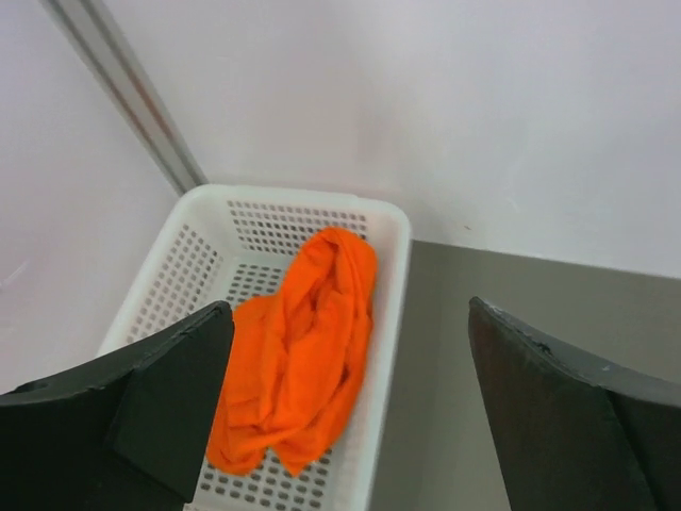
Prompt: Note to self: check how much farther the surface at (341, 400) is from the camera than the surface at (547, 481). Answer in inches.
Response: 12.1

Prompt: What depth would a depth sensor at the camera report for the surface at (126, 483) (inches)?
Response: 3.1

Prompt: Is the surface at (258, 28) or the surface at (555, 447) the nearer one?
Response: surface at (555, 447)

